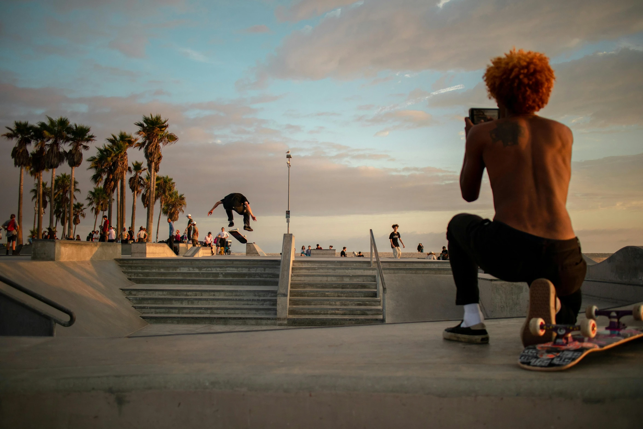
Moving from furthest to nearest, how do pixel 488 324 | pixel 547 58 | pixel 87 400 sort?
1. pixel 488 324
2. pixel 547 58
3. pixel 87 400

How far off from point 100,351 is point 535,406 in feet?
7.24

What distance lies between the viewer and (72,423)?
1700 millimetres

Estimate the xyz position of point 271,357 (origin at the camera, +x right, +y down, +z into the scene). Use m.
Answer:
(-0.26, 0.74, 2.10)

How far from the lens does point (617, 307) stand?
9.99 feet

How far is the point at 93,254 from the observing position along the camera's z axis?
12398 millimetres

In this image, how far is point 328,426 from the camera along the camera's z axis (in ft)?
5.23

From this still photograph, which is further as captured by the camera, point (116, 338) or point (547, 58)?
point (116, 338)

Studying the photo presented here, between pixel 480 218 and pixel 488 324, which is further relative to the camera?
pixel 488 324

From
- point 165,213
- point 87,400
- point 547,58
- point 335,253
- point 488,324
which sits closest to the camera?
point 87,400

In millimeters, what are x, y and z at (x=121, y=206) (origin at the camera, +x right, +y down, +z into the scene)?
(-19414, -772, 39750)

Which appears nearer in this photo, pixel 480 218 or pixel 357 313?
pixel 480 218

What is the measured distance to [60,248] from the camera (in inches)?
425

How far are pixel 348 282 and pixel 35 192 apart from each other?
70090 mm

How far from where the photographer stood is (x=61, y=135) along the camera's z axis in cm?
3609

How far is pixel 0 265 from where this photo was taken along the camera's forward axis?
8.55 m

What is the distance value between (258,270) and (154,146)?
27.2 metres

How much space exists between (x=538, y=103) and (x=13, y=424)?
289 cm

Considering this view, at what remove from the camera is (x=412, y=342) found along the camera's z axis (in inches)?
99.0

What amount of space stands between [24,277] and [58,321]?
17.5 ft

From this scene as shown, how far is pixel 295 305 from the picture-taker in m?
11.1

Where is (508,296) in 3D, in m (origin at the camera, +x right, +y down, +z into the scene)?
(4.40, 1.93, 9.62)

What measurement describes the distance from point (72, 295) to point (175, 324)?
2.41 metres
